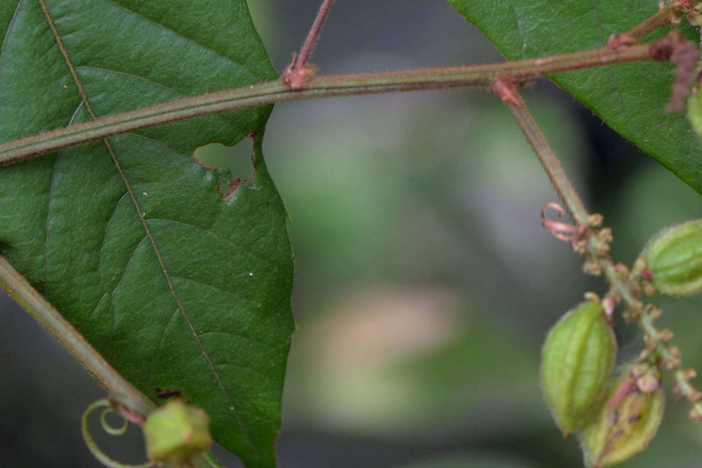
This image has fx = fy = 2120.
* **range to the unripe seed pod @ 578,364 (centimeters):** 20.1
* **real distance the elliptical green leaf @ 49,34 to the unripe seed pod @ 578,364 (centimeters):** 5.9
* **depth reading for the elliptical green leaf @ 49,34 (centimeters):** 19.8
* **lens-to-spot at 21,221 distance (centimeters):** 19.7
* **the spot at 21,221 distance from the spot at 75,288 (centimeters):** 0.8
